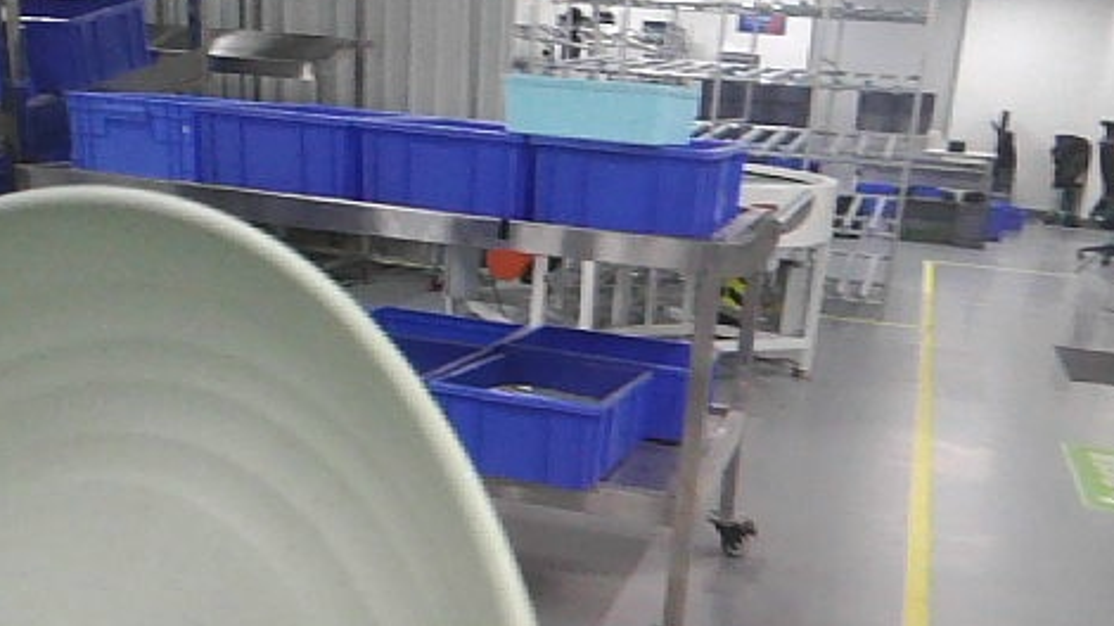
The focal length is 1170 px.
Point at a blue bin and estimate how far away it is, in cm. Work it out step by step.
Pixel: (591, 186)
Edge pixels: (536, 186), (737, 189)
Apparent size = √((737 − 536)² + (189 − 186)²) = 201 px
Real size ≈ 31.9 cm
Distance from the camera = focal length × real size ÷ apparent size = 1170 × 31.9 ÷ 201 = 185.7 cm
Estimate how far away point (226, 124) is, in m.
2.043
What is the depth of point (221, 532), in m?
0.170
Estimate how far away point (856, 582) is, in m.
2.732
